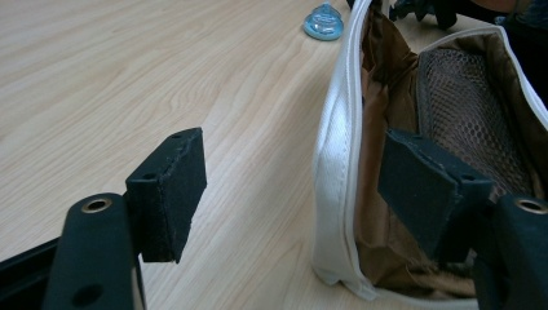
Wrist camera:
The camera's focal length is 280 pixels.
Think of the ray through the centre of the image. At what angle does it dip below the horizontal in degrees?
Around 50 degrees
